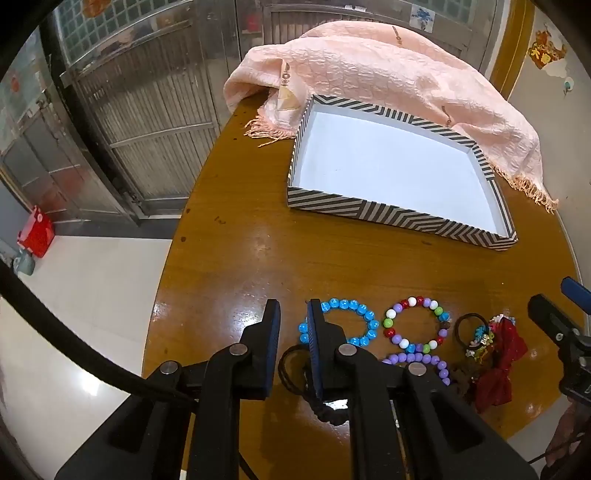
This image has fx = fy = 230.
Input: Which one's further back, the spot at (271, 170) or the spot at (188, 175)?
Output: spot at (188, 175)
Input: Where along the depth axis is the spot at (156, 99), counting from the camera, in centimeters? Just the number.
Output: 59.6
Input: How long would a straight line from the spot at (217, 154) to the spot at (271, 170) be, in centimeters? Just the number.
Output: 9.5
Input: Which object lies further away from the lens, the spot at (217, 154) or the spot at (303, 193)?
Output: spot at (217, 154)
Input: How far into the scene is the spot at (285, 379), counting from the camera, in centimeters? Just the number.
Output: 17.3
